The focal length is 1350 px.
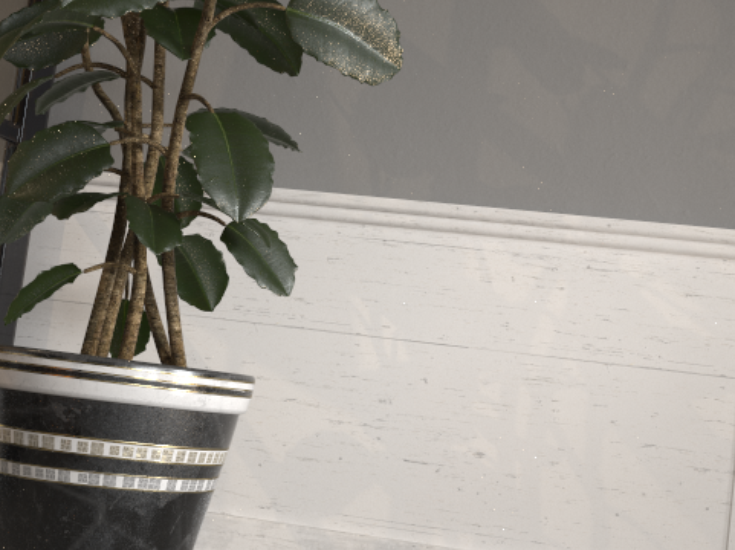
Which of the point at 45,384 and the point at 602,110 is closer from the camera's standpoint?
the point at 45,384

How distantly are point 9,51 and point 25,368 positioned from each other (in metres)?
0.46

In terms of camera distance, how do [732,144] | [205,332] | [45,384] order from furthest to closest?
[205,332]
[732,144]
[45,384]

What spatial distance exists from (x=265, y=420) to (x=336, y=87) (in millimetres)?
542

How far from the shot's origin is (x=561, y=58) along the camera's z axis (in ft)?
6.85

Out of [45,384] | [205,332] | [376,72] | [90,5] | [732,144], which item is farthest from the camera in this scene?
[205,332]

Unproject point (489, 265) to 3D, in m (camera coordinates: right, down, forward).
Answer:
(0.19, -0.02, 2.07)

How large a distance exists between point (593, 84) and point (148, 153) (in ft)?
2.34

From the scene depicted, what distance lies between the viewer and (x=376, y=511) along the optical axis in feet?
6.79

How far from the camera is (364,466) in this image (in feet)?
6.83

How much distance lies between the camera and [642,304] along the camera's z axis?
2.01 metres

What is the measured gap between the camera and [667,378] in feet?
6.54

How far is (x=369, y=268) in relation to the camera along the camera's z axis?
2115 mm

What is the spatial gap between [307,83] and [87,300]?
504 millimetres

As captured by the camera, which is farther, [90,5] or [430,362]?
[430,362]

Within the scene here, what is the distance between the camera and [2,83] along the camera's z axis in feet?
7.02

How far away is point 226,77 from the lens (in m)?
2.21

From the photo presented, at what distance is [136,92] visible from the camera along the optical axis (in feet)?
5.54

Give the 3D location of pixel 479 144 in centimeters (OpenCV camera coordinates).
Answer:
(17, -20, 210)

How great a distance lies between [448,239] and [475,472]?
360 mm

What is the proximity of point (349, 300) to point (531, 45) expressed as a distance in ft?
1.60

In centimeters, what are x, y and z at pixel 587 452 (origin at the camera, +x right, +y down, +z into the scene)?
(33, 26, 201)

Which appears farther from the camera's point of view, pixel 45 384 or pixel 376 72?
pixel 376 72
